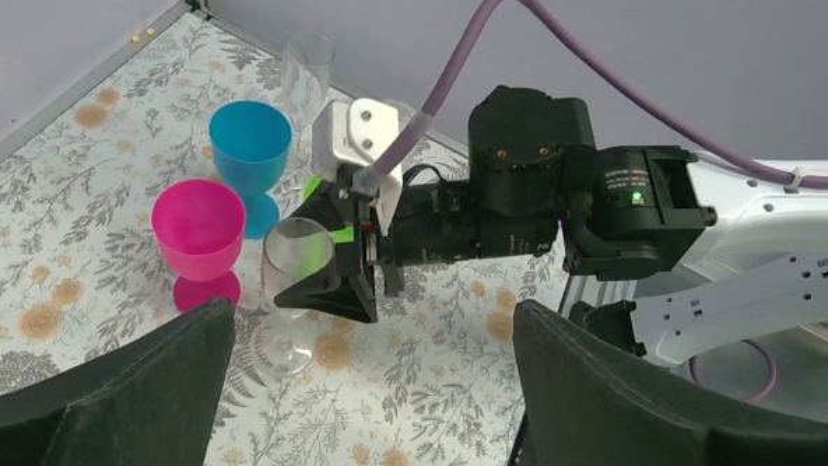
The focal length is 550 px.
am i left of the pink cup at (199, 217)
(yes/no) No.
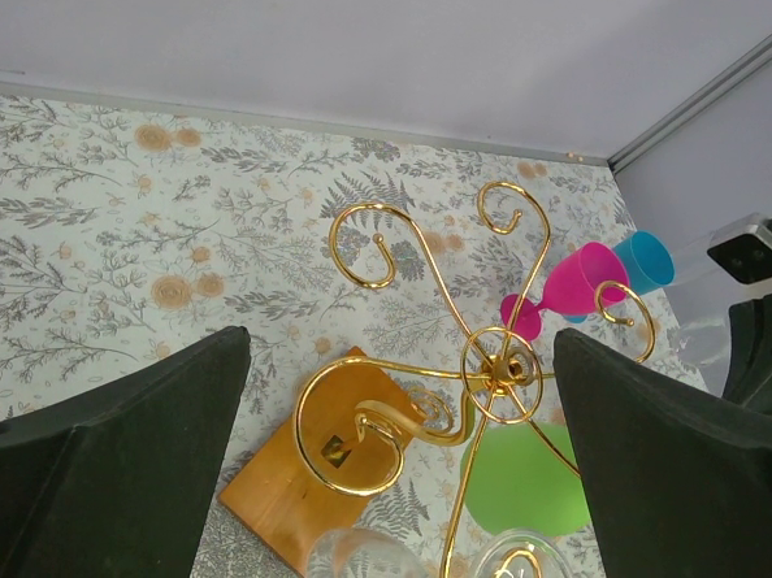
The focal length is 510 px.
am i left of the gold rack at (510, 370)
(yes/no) Yes.
